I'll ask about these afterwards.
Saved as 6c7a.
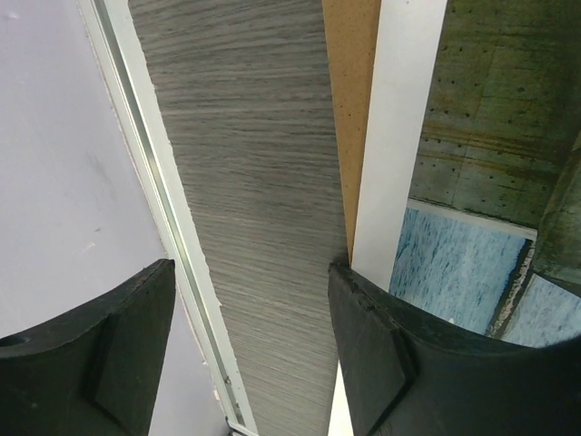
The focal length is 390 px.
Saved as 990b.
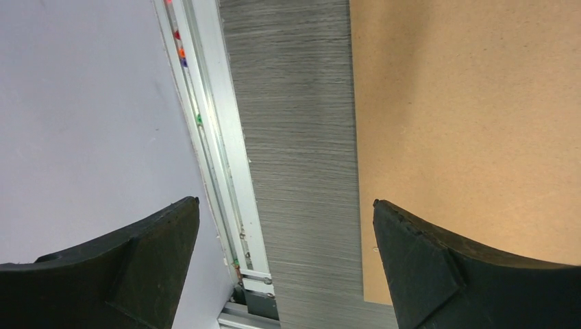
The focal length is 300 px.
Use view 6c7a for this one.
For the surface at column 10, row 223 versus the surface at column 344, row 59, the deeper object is the surface at column 10, row 223.
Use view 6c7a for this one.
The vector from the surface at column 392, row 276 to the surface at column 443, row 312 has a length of 20 mm.
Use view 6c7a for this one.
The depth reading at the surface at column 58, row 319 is 86 mm.
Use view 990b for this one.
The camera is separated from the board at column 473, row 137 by 195 mm.
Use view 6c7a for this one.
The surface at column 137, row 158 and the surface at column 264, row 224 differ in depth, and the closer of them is the surface at column 264, row 224.
